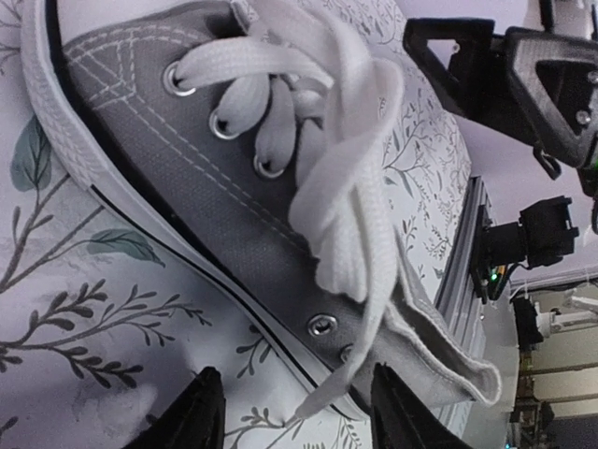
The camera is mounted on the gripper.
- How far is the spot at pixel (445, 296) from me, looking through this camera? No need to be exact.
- 11 in
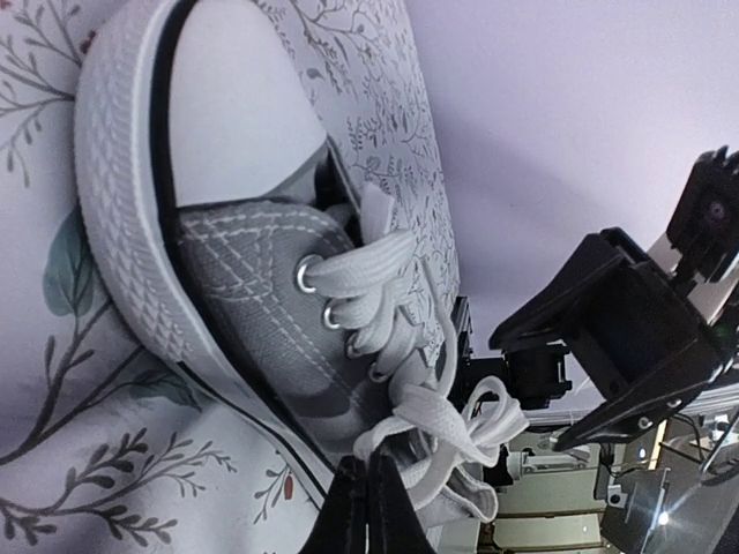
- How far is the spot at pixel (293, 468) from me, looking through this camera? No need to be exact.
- 6 in
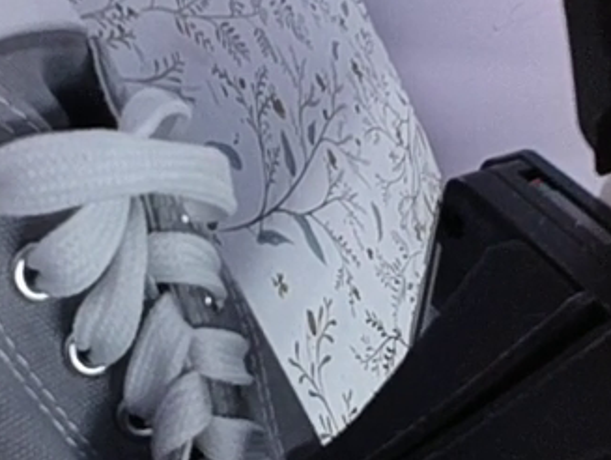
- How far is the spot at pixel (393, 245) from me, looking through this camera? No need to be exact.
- 16 in
